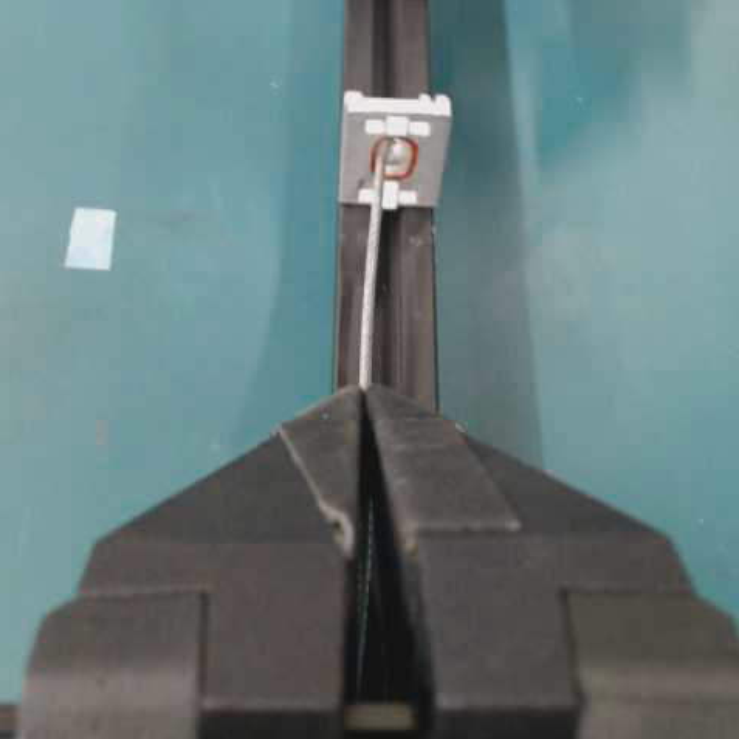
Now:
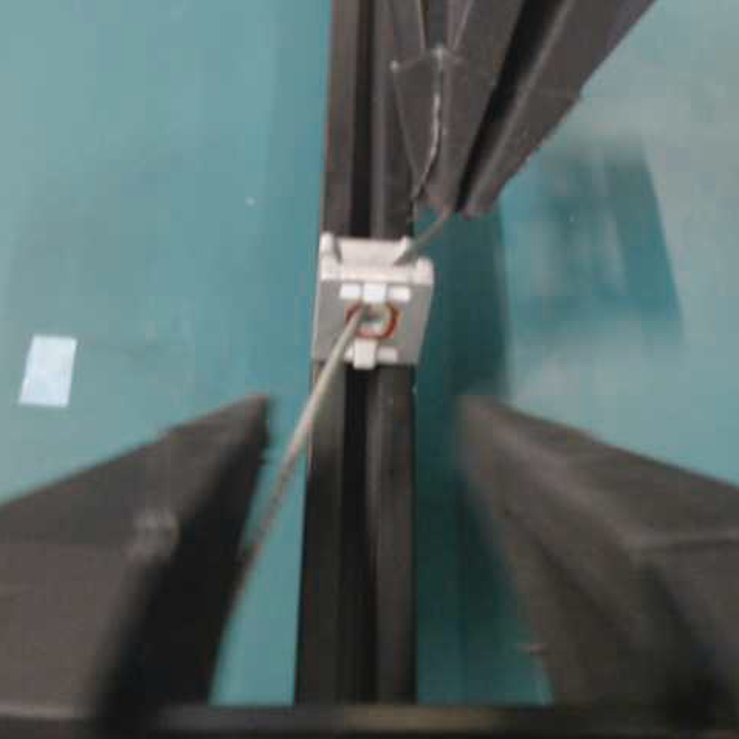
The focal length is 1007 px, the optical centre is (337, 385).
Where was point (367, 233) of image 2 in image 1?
[389, 93]
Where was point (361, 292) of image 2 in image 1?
[385, 126]
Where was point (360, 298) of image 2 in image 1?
[383, 133]
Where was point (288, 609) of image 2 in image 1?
hidden
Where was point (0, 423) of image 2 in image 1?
[48, 285]
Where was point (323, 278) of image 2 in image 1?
[348, 112]
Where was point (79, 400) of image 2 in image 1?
[122, 262]
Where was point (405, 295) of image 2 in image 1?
[425, 129]
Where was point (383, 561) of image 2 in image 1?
[409, 374]
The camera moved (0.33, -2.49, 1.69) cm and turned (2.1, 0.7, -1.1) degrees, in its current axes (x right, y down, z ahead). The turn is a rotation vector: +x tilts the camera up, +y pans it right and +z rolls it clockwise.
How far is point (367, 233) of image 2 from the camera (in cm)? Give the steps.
Same point in image 1: (389, 93)
Lens distortion: small
Corrected for the turn = (389, 93) rotated by (-2.1, -0.7, 1.1) degrees = (381, 134)
Parallax in y = 134 - 233 = -99 px
Pixels from centre = 134 - 385 = -251 px
Depth = (focal length * move down - pixels from centre * move ahead) / parallax = (1007 * (-2.49) - (-251) * 1.69) / (-99) = (-2507.43 - (-424.19)) / (-99) = -2083.24 / (-99) = 21.0 cm
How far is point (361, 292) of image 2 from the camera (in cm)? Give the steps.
Same point in image 1: (385, 126)
Lens distortion: small
Corrected for the turn = (385, 126) rotated by (-2.1, -0.7, 1.1) degrees = (377, 166)
Parallax in y = 166 - 292 = -126 px
Pixels from centre = 166 - 385 = -219 px
Depth = (focal length * move down - pixels from centre * move ahead) / parallax = (1007 * (-2.49) - (-219) * 1.69) / (-126) = (-2507.43 - (-370.11)) / (-126) = -2137.32 / (-126) = 17.0 cm
